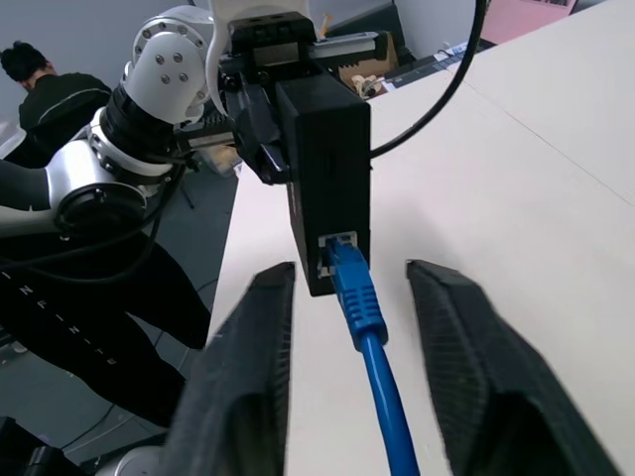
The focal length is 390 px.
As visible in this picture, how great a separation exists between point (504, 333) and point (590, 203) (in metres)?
0.327

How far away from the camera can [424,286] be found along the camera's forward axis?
3.40 inches

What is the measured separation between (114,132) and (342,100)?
0.205 meters

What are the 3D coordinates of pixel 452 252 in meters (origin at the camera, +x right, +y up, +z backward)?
(0.121, -0.012, -0.334)

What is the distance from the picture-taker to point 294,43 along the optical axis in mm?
158

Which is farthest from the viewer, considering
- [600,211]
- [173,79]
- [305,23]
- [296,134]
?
[600,211]

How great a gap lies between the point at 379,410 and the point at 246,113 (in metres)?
0.112

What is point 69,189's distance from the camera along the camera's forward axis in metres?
0.267

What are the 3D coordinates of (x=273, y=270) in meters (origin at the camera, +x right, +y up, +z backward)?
(-0.010, -0.008, -0.093)

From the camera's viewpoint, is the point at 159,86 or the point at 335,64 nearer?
the point at 335,64

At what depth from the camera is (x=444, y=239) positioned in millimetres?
351

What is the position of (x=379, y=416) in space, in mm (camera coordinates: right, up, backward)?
(14, -39, -84)

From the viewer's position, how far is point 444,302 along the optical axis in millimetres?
74

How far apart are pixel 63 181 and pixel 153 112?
0.295ft

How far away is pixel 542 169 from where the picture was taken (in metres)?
0.378

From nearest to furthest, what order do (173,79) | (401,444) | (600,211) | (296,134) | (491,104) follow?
(401,444) < (296,134) < (173,79) < (600,211) < (491,104)

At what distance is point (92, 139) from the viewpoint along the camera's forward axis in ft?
0.883

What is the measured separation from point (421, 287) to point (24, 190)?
0.295m

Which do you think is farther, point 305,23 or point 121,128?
point 121,128

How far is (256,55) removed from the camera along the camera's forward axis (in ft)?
0.513

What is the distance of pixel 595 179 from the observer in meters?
0.339

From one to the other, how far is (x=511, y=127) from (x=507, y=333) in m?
0.459
